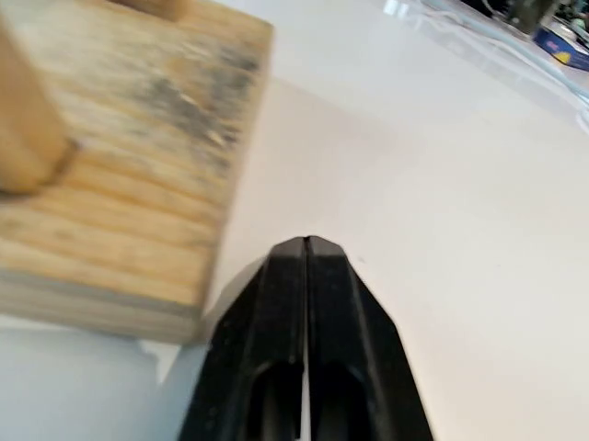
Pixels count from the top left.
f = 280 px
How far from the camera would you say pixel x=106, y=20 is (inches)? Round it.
4 in
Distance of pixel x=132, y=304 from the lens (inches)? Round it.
3 in
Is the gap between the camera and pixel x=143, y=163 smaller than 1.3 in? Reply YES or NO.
NO
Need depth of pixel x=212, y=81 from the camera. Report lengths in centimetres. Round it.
11 cm
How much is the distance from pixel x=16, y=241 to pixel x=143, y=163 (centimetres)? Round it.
3 cm
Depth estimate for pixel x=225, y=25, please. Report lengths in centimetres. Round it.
14 cm
